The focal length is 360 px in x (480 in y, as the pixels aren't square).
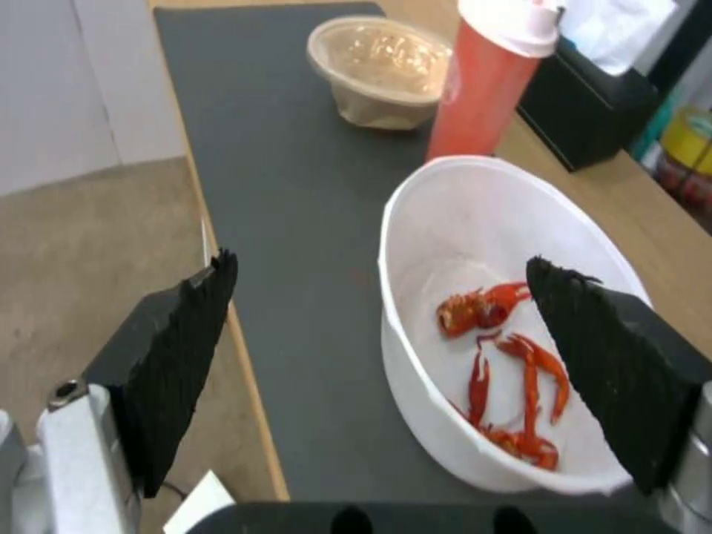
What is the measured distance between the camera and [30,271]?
109.9cm

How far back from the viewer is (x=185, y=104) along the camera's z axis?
0.447 m

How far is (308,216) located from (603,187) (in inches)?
18.15

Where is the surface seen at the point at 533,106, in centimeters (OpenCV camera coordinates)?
(28.8, -19.8, 58.2)

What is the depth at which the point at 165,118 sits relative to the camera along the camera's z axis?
1321 mm

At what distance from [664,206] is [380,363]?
533 millimetres

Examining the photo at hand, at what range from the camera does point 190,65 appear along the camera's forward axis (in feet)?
1.601

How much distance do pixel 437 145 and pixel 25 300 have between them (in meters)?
1.277

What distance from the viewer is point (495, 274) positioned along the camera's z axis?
380 millimetres

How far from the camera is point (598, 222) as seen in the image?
0.503m

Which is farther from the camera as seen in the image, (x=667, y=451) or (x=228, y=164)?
(x=228, y=164)

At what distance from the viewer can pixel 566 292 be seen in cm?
10.7

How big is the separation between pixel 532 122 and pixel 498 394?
0.402m

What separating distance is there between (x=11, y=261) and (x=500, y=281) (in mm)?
1421

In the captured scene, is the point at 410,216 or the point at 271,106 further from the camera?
the point at 271,106

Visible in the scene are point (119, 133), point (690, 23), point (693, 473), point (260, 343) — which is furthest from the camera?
point (119, 133)

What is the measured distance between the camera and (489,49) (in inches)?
11.95

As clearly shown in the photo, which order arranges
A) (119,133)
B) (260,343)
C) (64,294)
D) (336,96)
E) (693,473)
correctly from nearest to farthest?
(693,473) → (260,343) → (336,96) → (64,294) → (119,133)

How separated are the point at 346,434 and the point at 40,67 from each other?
1342mm

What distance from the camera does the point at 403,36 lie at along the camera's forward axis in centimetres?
51.0

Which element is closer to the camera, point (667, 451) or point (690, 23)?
point (667, 451)

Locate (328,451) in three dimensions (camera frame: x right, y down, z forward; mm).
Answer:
(-23, 109, 285)

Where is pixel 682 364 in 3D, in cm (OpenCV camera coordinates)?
(6.9, 1.5, 7.5)
